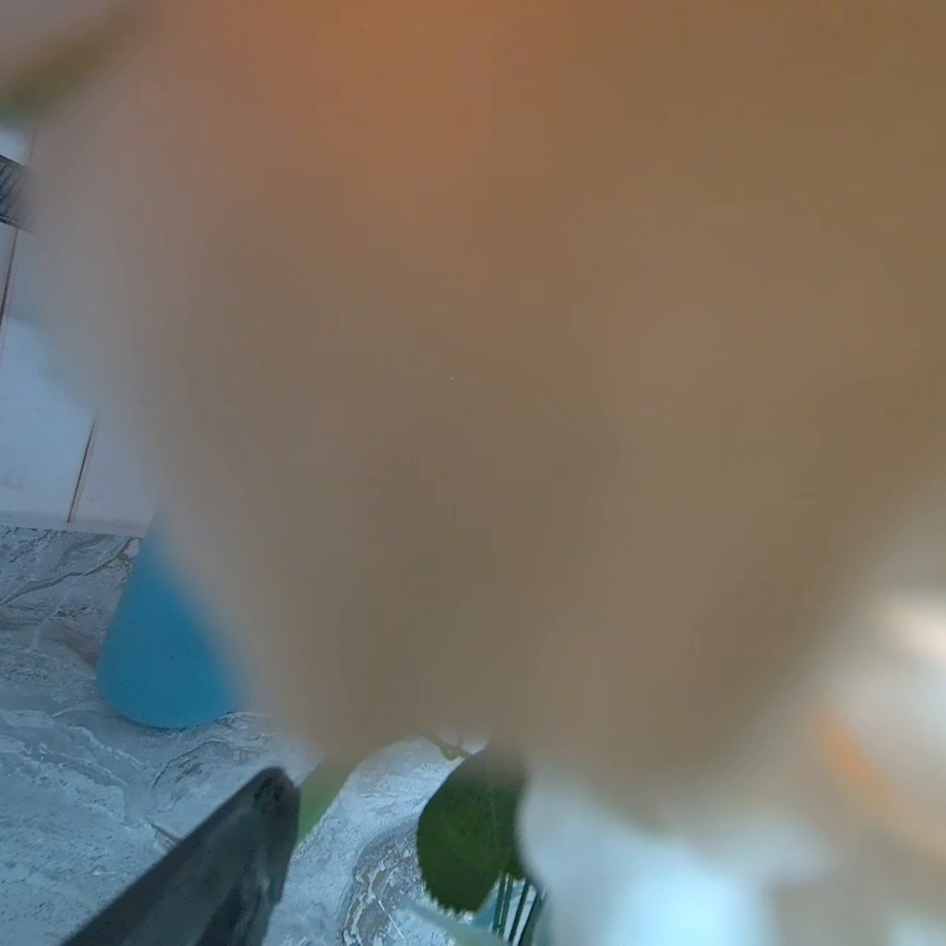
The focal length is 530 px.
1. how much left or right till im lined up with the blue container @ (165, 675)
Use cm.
Left by 24.4 cm.
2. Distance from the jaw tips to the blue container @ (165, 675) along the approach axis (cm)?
19.5 cm.
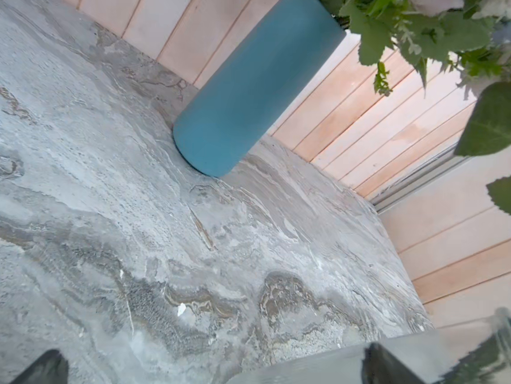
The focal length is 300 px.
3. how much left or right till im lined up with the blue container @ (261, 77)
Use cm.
Right by 5.6 cm.
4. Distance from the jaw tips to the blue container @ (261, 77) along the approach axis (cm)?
27.1 cm.
